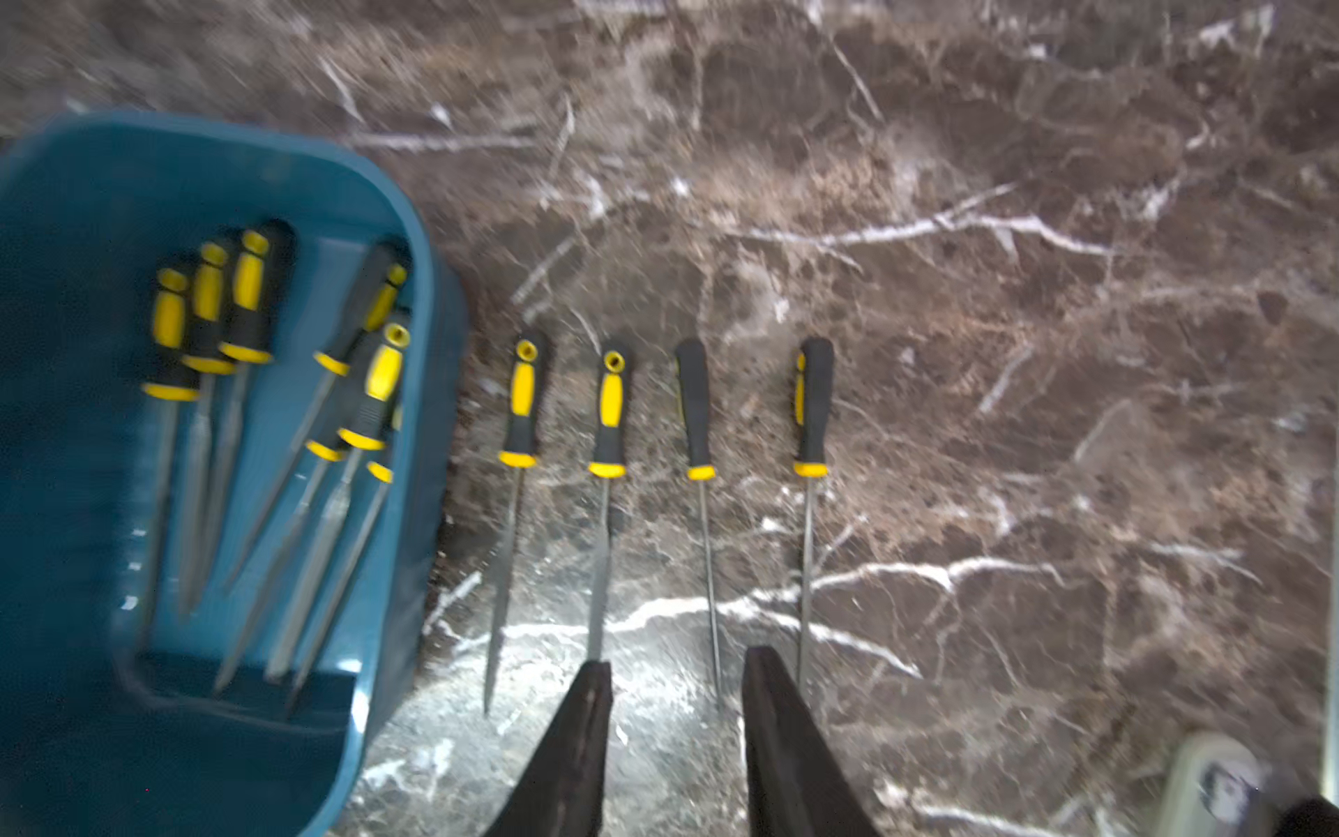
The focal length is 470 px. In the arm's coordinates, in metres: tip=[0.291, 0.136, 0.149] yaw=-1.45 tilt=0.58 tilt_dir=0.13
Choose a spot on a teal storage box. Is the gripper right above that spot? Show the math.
Teal storage box: at (127, 757)
Spot straight below the gripper: (668, 563)
Gap right in the image ≈ -0.227 m
Gap up in the image ≈ -0.072 m
Image right, in the arm's axes = (cos(yaw), sin(yaw)) = (cos(-1.45), sin(-1.45)) = (0.121, -0.993)
Image up, in the arm's axes = (-sin(yaw), cos(yaw)) = (0.993, 0.121)
Move = gap right × image right + gap up × image up = -0.227 × (0.121, -0.993) + (-0.072) × (0.993, 0.121) = (-0.099, 0.217) m
Target = tip + move = (0.291, 0.136) + (-0.099, 0.217) = (0.192, 0.353) m
Distance to move = √((-0.099)² + 0.217²) = 0.239 m
Lined up (within 0.02 m)? 0.239 ≥ 0.02, so no
